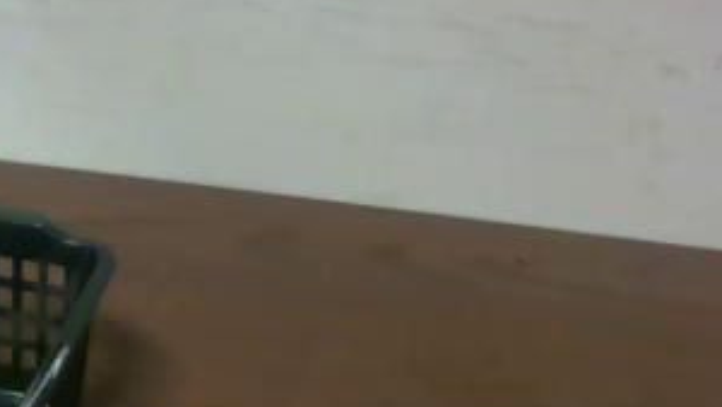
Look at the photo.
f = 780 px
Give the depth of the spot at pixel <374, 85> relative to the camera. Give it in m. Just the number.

0.609

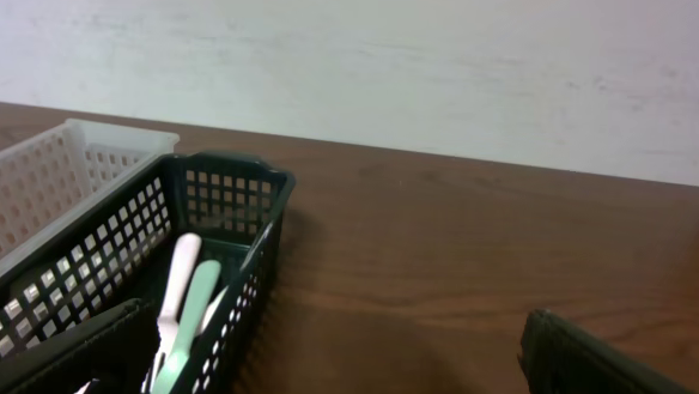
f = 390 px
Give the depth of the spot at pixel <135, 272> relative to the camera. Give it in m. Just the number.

0.333

